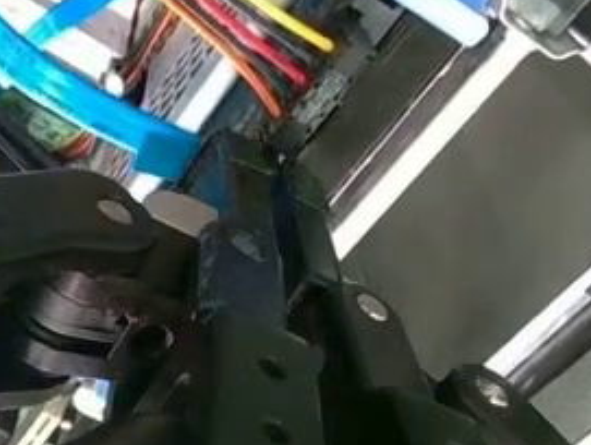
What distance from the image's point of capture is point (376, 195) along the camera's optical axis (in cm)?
17.4

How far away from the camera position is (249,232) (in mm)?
123

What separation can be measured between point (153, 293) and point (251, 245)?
1.7cm

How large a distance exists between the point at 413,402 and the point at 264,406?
2.3 centimetres

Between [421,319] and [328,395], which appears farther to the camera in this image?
[421,319]

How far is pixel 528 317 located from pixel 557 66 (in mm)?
96

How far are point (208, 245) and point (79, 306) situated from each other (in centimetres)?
2.0

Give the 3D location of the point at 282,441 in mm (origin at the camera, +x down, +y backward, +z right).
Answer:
(21, -82, -1)

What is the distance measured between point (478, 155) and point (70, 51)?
14.7 cm

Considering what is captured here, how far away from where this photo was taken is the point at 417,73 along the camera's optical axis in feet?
0.532

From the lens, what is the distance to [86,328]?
4.17 inches

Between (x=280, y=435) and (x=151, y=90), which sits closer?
(x=280, y=435)

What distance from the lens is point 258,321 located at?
9.6 centimetres

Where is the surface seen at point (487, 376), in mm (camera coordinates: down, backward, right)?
(22, -125, 27)

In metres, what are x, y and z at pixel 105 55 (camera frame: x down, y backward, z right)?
(-0.060, -0.309, -0.069)

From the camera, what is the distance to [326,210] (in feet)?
0.479

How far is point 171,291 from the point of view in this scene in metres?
0.112

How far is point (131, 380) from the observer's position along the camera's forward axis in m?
0.108

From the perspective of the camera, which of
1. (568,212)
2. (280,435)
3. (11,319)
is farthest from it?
(568,212)

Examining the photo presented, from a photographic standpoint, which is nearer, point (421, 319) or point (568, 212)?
point (568, 212)

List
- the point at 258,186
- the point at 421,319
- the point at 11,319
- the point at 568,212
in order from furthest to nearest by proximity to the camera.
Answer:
the point at 421,319 > the point at 568,212 > the point at 258,186 > the point at 11,319

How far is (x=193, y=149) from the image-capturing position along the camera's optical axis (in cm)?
15.2

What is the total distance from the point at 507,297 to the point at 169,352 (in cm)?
11.9
